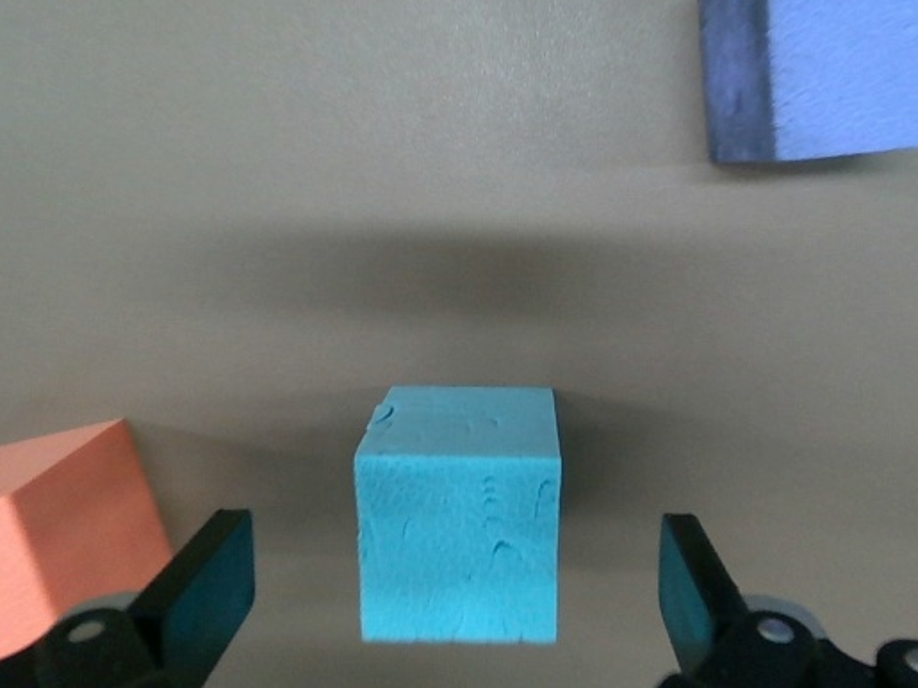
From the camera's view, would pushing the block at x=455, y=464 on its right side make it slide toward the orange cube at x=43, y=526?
yes
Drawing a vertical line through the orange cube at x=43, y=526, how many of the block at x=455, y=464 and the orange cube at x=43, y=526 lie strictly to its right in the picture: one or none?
one
